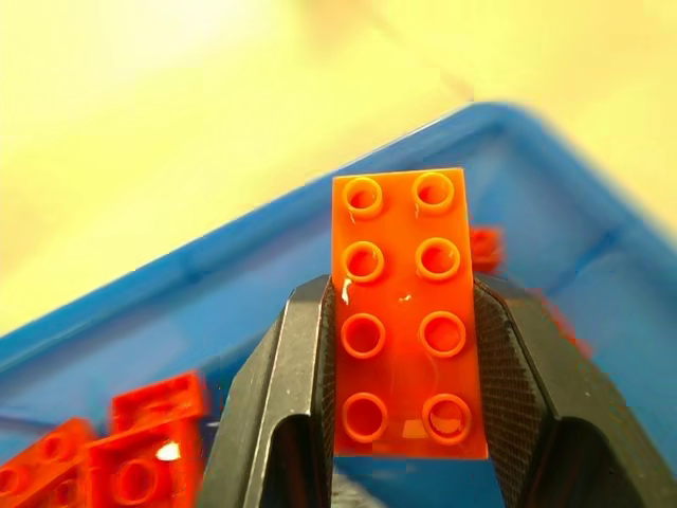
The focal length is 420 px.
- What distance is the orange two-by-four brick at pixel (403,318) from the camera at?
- 8.6cm
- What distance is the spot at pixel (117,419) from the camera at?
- 13.5cm
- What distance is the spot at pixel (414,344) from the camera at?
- 8.4cm
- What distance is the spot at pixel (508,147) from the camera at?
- 14.7cm
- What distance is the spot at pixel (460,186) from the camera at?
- 9.3cm
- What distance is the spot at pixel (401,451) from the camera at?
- 7.9cm
